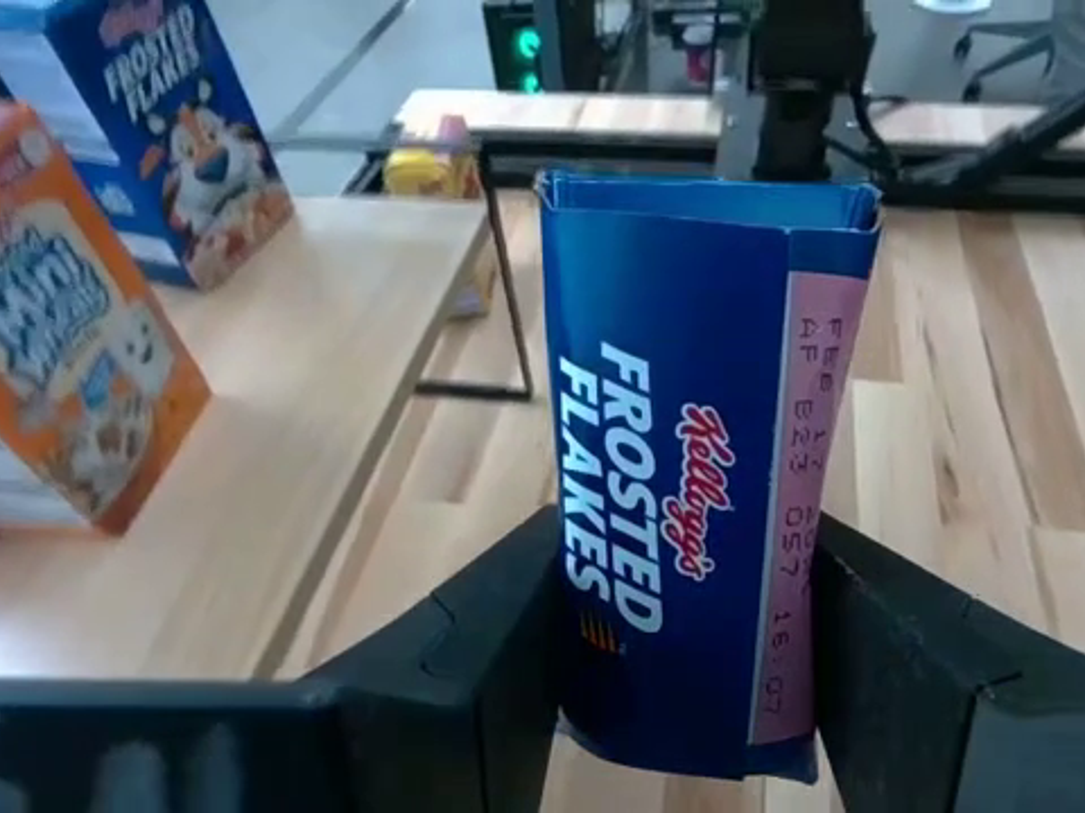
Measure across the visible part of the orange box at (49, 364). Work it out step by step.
Real size ~ 12.2 cm
Opposite edges: (49, 138), (49, 527)
Size in the image = 527 - 138 = 389 px
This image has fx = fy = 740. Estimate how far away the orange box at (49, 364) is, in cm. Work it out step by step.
Distance = focal length * real size / size in the image = 740 * 12.2 / 389 = 23.2 cm
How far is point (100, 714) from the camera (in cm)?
3.5
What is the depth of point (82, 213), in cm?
22.3
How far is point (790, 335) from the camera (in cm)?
7.7
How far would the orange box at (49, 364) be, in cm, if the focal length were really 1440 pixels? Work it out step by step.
Distance = focal length * real size / size in the image = 1440 * 12.2 / 389 = 45.2 cm
